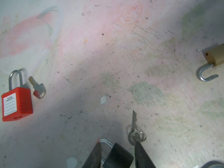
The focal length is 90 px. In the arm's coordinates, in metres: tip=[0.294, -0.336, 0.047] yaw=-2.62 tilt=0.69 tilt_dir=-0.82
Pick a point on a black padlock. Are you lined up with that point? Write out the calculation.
Black padlock: pixel (118, 157)
Where the gripper would land, going straight down: (121, 136)
Gap right in the picture ≈ -0.002 m
Gap up in the picture ≈ -0.021 m
Picture right, in the arm's axes = (cos(yaw), sin(yaw)) = (cos(-2.62), sin(-2.62)) = (-0.867, -0.498)
Picture up, in the arm's axes = (-sin(yaw), cos(yaw)) = (0.498, -0.867)
Move = gap right × picture right + gap up × picture up = -0.002 × (-0.867, -0.498) + (-0.021) × (0.498, -0.867) = (-0.009, 0.019) m
Target = tip + move = (0.294, -0.336) + (-0.009, 0.019) = (0.285, -0.317) m
Distance to move = √((-0.009)² + 0.019²) = 0.021 m
Lined up (within 0.02 m)? 0.021 ≥ 0.02, so no
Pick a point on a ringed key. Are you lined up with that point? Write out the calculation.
Ringed key: pixel (134, 134)
Where the gripper would land, going straight down: (121, 136)
Gap right in the picture ≈ 0.019 m
Gap up in the picture ≈ 0.003 m
Picture right, in the arm's axes = (cos(yaw), sin(yaw)) = (cos(-2.62), sin(-2.62)) = (-0.867, -0.498)
Picture up, in the arm's axes = (-sin(yaw), cos(yaw)) = (0.498, -0.867)
Move = gap right × picture right + gap up × picture up = 0.019 × (-0.867, -0.498) + 0.003 × (0.498, -0.867) = (-0.015, -0.012) m
Target = tip + move = (0.294, -0.336) + (-0.015, -0.012) = (0.279, -0.348) m
Distance to move = √((-0.015)² + (-0.012)²) = 0.019 m
Lined up (within 0.02 m)? 0.019 < 0.02, so yes
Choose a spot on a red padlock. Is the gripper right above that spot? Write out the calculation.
Red padlock: pixel (16, 104)
Where the gripper would land, going straight down: (121, 136)
Gap right in the picture ≈ -0.171 m
Gap up in the picture ≈ 0.045 m
Picture right, in the arm's axes = (cos(yaw), sin(yaw)) = (cos(-2.62), sin(-2.62)) = (-0.867, -0.498)
Picture up, in the arm's axes = (-sin(yaw), cos(yaw)) = (0.498, -0.867)
Move = gap right × picture right + gap up × picture up = -0.171 × (-0.867, -0.498) + 0.045 × (0.498, -0.867) = (0.171, 0.046) m
Target = tip + move = (0.294, -0.336) + (0.171, 0.046) = (0.465, -0.290) m
Distance to move = √(0.171² + 0.046²) = 0.177 m
Lined up (within 0.02 m)? 0.177 ≥ 0.02, so no
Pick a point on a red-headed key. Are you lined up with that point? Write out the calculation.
Red-headed key: pixel (38, 89)
Where the gripper would land, going straight down: (121, 136)
Gap right in the picture ≈ -0.154 m
Gap up in the picture ≈ 0.071 m
Picture right, in the arm's axes = (cos(yaw), sin(yaw)) = (cos(-2.62), sin(-2.62)) = (-0.867, -0.498)
Picture up, in the arm's axes = (-sin(yaw), cos(yaw)) = (0.498, -0.867)
Move = gap right × picture right + gap up × picture up = -0.154 × (-0.867, -0.498) + 0.071 × (0.498, -0.867) = (0.169, 0.015) m
Target = tip + move = (0.294, -0.336) + (0.169, 0.015) = (0.463, -0.321) m
Distance to move = √(0.169² + 0.015²) = 0.170 m
Lined up (within 0.02 m)? 0.170 ≥ 0.02, so no
